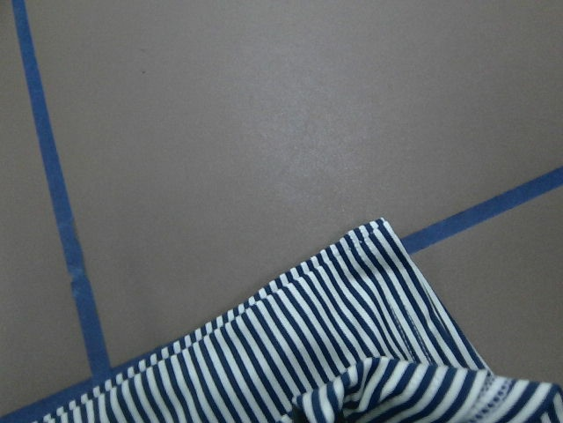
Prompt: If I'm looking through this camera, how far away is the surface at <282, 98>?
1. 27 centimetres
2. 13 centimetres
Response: 1

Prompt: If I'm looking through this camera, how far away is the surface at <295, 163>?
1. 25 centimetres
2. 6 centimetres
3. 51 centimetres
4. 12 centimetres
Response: 1

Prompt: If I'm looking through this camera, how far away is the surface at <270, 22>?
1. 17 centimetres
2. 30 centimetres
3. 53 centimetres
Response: 2

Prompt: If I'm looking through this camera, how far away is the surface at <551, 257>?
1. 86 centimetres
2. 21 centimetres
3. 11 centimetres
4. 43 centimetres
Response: 2

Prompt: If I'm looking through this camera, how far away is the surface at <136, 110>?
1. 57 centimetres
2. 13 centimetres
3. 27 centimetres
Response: 3

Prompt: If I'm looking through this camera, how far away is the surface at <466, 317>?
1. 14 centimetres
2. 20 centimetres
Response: 2

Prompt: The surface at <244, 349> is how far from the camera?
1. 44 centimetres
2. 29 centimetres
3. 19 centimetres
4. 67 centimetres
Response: 3

